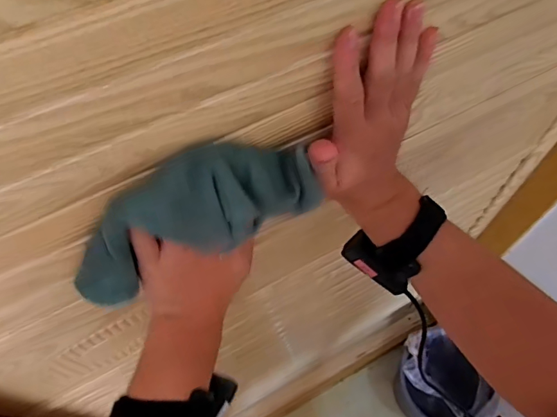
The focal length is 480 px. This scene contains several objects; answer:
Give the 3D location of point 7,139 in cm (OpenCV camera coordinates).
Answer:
(-13.4, -3.4, 23.8)

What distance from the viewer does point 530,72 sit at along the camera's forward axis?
1.612 feet

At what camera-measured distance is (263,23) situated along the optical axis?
25.9 cm

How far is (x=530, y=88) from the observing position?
0.533 meters

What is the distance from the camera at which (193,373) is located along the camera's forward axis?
394 mm

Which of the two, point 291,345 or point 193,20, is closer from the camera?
point 193,20

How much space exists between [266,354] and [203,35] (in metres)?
1.295

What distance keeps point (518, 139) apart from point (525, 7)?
31.3 centimetres

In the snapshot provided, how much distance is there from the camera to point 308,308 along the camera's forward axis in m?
1.421

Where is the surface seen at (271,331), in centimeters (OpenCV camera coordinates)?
(-2.1, 36.7, 142.5)

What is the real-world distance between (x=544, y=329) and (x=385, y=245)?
0.495 feet

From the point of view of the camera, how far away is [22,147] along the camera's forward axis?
248 millimetres

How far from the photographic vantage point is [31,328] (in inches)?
16.13

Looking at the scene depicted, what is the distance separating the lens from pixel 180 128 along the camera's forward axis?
0.292m

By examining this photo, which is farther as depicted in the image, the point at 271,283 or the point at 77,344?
the point at 271,283

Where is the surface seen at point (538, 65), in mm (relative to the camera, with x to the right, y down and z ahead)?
(269, -147, 487)

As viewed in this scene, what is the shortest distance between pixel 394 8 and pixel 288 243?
3.679 ft

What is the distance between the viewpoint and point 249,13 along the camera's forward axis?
24.9 centimetres

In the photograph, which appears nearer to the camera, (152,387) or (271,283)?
(152,387)

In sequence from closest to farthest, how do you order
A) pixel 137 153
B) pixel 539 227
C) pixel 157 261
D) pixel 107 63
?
pixel 107 63, pixel 137 153, pixel 157 261, pixel 539 227

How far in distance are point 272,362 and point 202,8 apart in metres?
1.329

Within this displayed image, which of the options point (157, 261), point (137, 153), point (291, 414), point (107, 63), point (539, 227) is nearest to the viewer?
point (107, 63)

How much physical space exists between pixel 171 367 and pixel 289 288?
104.4cm
